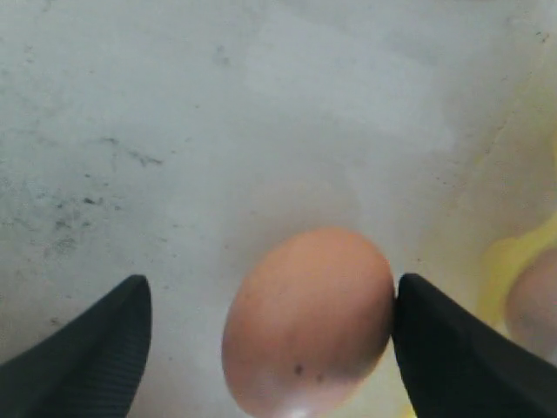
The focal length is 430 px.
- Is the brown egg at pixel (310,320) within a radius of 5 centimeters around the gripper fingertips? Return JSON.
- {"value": true}
